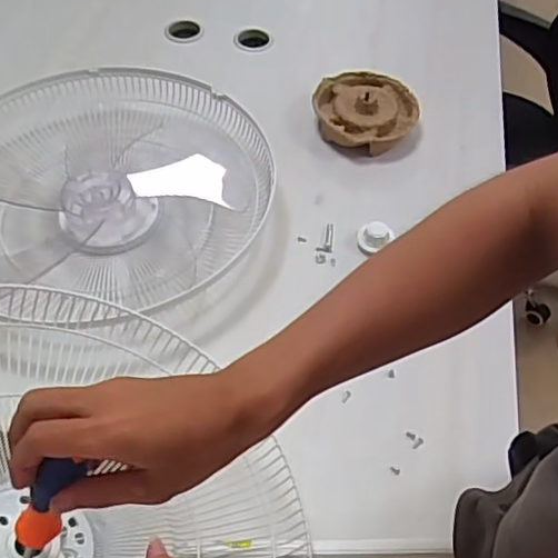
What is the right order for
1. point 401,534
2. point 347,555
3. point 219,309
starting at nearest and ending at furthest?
point 347,555
point 401,534
point 219,309

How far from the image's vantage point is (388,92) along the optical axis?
1.018 metres

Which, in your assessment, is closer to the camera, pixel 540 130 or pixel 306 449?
pixel 306 449

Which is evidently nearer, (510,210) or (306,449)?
(510,210)

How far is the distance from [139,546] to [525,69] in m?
1.205

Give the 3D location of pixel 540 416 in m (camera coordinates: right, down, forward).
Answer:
(0.666, 0.349, 1.647)

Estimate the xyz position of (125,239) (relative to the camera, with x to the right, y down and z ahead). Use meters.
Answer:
(-0.200, -0.052, 0.894)

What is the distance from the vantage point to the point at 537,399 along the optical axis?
1.655 m

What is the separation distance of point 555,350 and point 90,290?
120.9 cm

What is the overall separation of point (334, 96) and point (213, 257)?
35.0 centimetres

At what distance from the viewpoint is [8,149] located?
0.963 meters

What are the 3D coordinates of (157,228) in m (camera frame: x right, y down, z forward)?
(-0.158, -0.066, 0.892)

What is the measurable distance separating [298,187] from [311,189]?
20 mm

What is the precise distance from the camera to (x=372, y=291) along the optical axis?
43.6 cm

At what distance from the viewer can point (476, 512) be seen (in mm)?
560

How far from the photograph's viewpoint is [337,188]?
96.2 cm

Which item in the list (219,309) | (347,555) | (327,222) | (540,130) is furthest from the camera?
(540,130)

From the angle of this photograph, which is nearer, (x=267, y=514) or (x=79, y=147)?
(x=267, y=514)

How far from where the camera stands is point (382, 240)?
870mm

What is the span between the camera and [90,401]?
40.3 centimetres

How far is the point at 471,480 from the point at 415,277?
0.359 metres

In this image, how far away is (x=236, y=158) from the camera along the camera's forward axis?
958mm

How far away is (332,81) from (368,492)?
631mm
